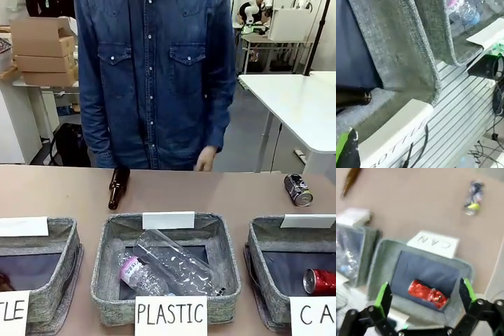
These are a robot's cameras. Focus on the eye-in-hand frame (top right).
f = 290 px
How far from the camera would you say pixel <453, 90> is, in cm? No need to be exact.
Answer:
Close to 87cm.
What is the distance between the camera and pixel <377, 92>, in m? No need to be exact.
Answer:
Close to 0.44m.
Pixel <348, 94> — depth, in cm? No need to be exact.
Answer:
It's 38cm away.
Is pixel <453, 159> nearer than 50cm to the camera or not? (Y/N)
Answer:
N
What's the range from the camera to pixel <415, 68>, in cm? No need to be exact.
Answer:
That's 41cm.
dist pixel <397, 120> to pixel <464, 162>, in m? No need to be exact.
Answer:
Best guess: 0.75m.
